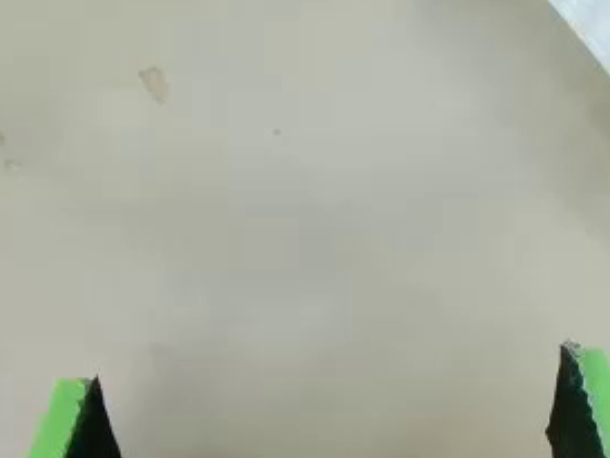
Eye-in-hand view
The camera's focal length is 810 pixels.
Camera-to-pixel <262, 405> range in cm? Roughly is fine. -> 25 centimetres
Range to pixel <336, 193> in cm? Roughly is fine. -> 25 centimetres
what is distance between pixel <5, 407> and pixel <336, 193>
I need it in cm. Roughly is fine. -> 13 centimetres
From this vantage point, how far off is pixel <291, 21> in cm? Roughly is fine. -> 25 centimetres
